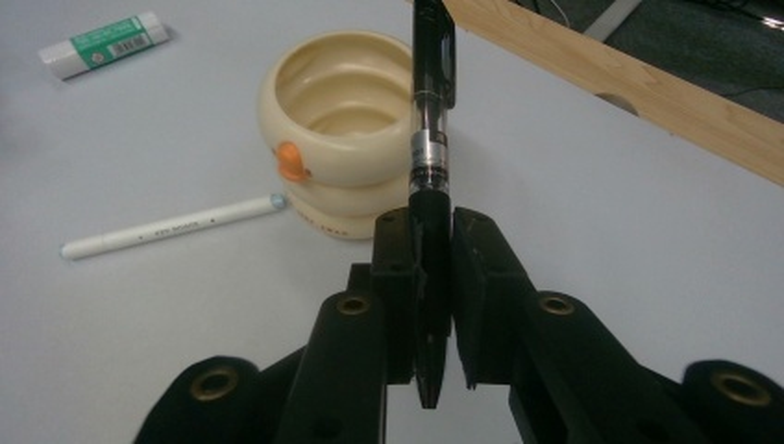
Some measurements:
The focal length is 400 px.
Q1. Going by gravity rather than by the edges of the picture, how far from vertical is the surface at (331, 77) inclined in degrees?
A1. 2°

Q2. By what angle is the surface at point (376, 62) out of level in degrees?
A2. 89°

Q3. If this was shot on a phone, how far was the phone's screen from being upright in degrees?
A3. 62°

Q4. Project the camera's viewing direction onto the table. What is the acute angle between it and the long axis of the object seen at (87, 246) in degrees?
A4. 71°

